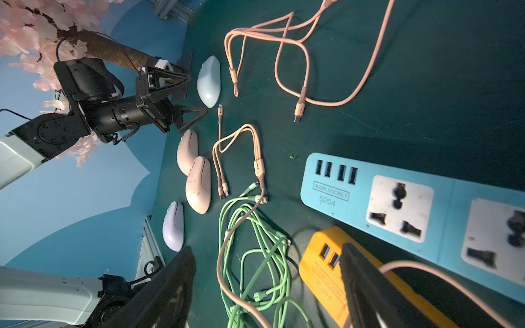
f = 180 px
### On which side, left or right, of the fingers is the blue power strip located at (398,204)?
I'd say right.

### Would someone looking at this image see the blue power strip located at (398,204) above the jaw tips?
Yes.

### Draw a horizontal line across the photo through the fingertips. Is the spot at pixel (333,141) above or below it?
The spot at pixel (333,141) appears above the fingertips in the photo.

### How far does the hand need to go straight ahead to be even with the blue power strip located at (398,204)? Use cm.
The blue power strip located at (398,204): 3.6 cm.

